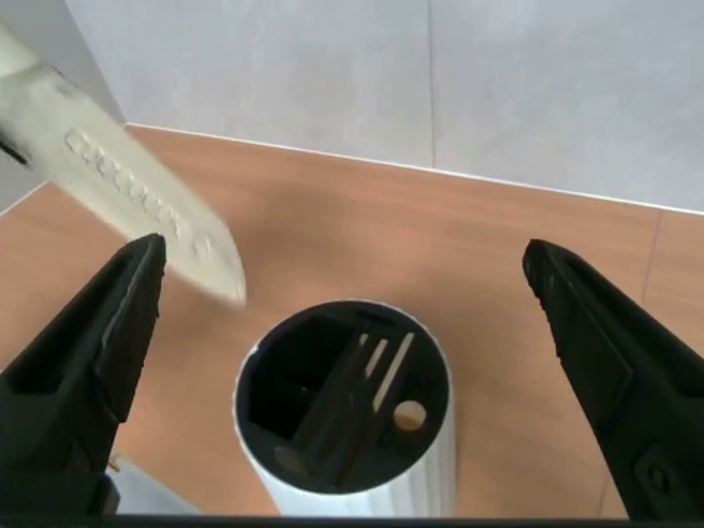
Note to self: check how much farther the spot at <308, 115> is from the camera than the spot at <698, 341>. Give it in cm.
30.3 centimeters
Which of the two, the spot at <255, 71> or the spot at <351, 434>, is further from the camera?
the spot at <255, 71>
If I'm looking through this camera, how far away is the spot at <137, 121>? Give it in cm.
107.0 centimeters
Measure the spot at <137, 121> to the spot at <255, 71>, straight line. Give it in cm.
43.4 centimeters
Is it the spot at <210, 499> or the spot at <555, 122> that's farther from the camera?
the spot at <555, 122>
